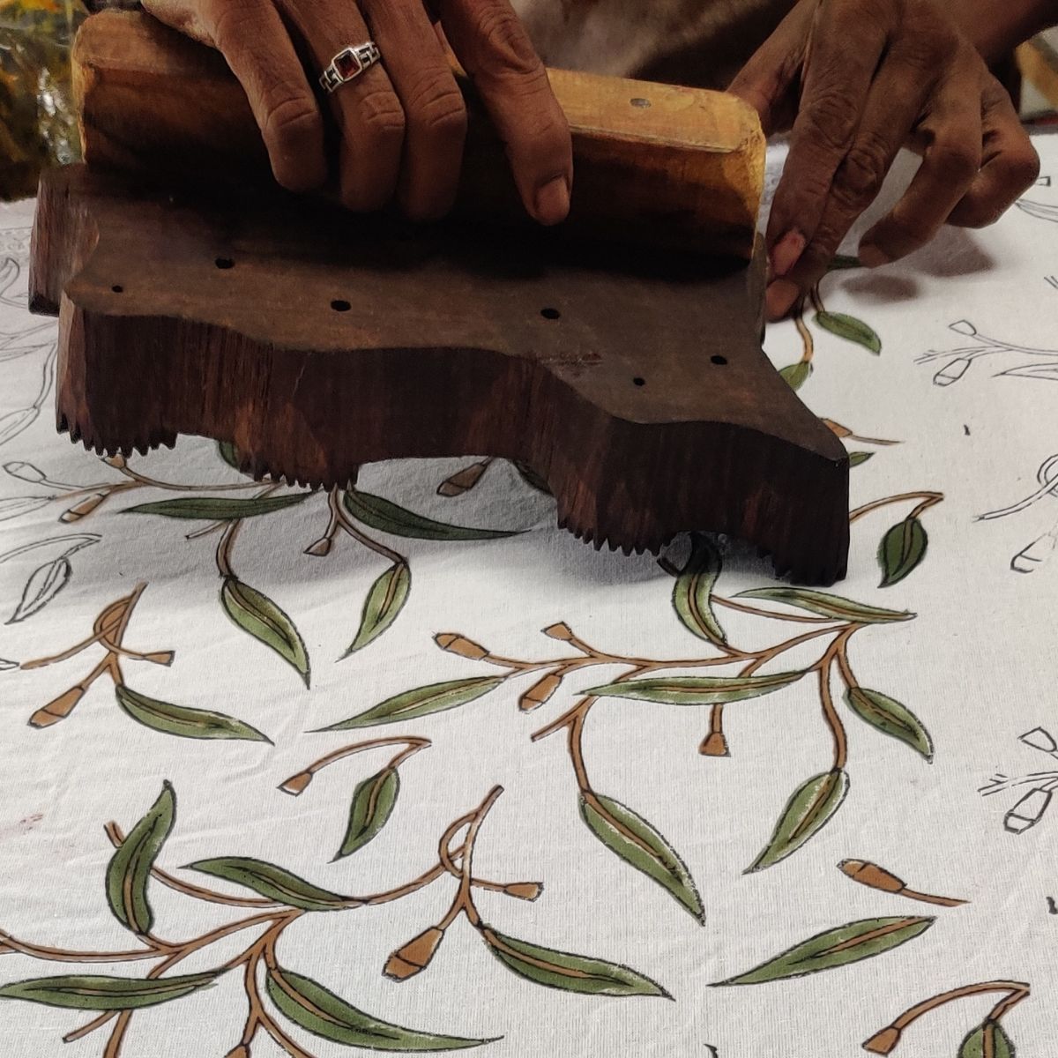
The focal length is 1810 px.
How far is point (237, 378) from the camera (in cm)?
45.4
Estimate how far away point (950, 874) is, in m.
0.394
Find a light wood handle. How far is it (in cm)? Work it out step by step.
Pixel: (613, 132)
Endpoints: (78, 90), (761, 180)
Apparent size = sqrt((761 - 78)^2 + (180 - 90)^2) = 689 px
Actual size ≈ 18.7 cm
Depth = focal length * actual size / apparent size = 1810 * 18.7 / 689 = 49.1 cm
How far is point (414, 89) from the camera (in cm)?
46.6
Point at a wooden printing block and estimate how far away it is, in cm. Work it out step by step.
Pixel: (437, 311)
Endpoints: (37, 216), (843, 450)
Apparent size = sqrt((843 - 37)^2 + (450 - 216)^2) = 839 px
Actual size ≈ 21.7 cm
Depth = focal length * actual size / apparent size = 1810 * 21.7 / 839 = 46.8 cm
